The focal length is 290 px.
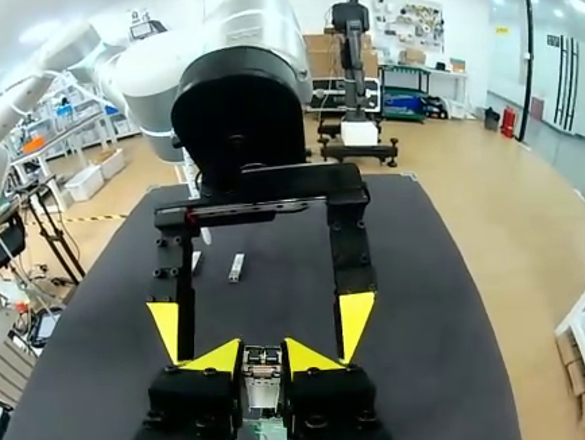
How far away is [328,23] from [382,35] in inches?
29.14

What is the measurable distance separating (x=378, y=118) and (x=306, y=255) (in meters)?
3.068

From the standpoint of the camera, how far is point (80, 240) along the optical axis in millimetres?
1818

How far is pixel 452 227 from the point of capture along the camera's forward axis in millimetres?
1614

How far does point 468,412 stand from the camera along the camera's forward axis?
0.719 feet

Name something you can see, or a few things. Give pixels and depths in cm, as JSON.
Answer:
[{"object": "small metal optical module", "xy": [262, 371], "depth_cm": 9.7}]

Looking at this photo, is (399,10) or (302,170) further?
(399,10)

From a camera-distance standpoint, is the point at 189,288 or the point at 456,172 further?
the point at 456,172

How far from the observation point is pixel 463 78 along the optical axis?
338.5 cm

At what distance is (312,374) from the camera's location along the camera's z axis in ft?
0.260

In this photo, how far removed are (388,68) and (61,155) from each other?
5578mm

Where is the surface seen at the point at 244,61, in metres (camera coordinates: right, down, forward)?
(-0.021, -0.075, 0.117)

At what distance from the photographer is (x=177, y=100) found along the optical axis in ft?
0.386

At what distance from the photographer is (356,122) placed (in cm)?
230.6

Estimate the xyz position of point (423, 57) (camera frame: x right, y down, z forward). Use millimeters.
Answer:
(1860, -2283, 3199)

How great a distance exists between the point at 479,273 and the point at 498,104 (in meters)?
3.754

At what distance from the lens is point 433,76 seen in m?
3.398

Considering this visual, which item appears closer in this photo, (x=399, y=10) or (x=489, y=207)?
(x=489, y=207)
